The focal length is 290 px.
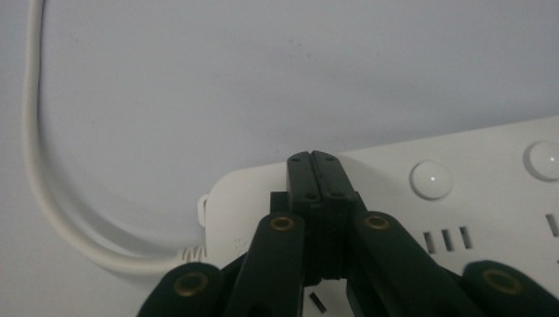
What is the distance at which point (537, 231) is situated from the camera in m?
0.102

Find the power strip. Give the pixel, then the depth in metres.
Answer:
[463, 198], 0.107 metres

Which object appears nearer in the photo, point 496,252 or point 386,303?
point 386,303

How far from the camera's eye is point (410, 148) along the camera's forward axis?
0.377ft

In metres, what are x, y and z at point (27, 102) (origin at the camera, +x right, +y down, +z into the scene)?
(-0.154, -0.034, 0.174)

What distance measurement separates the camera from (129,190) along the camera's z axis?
0.509 ft

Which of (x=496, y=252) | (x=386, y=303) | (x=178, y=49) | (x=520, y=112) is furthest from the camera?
(x=178, y=49)

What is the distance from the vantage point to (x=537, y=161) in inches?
4.18

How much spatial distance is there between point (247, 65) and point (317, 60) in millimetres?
41

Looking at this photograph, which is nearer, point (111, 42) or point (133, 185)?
point (133, 185)

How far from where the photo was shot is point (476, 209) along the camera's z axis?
10.6cm

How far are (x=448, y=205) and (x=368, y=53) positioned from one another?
0.096 m

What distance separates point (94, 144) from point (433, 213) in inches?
6.99

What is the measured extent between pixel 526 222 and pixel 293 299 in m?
0.102

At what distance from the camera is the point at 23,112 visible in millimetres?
171

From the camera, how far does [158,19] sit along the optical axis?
0.186 metres

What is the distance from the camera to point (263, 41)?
173mm

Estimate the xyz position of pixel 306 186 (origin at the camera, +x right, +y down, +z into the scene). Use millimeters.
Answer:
(8, 8, 81)
